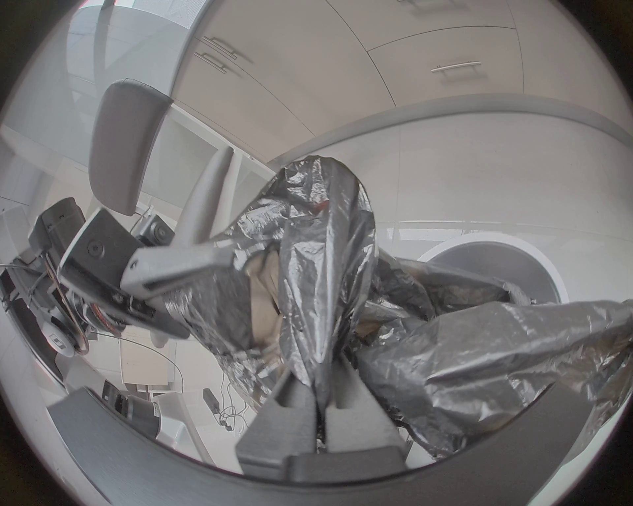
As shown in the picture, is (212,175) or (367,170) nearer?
(212,175)

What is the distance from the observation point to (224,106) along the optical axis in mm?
554

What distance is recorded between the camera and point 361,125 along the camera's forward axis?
621 mm

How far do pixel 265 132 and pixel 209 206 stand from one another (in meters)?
0.75

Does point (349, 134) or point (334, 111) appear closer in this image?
point (334, 111)

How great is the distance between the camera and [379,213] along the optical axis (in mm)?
520

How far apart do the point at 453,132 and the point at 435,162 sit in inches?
5.98

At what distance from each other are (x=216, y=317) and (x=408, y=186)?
57.9 cm

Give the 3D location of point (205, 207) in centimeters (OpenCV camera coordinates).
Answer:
(-13.6, -5.6, 18.2)

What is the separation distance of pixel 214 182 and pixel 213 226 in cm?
8.9

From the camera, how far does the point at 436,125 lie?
1.473 feet

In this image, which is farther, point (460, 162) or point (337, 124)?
point (337, 124)

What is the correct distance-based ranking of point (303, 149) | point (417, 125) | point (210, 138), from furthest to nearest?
point (303, 149) → point (417, 125) → point (210, 138)

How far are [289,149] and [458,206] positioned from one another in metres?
0.81

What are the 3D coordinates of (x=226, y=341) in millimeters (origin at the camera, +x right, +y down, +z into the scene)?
(-48, 47, 78)

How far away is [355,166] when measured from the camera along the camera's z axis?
0.64 meters

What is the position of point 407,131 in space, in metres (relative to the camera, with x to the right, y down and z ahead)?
(0.353, -0.469, 0.522)

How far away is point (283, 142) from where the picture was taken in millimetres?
767

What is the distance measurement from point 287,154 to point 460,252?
1.02 metres

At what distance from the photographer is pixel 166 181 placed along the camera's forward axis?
22.83 inches

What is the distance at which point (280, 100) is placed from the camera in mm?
521

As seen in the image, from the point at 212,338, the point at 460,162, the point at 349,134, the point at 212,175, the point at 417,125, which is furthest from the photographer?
the point at 349,134

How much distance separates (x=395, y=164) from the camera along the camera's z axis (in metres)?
0.53
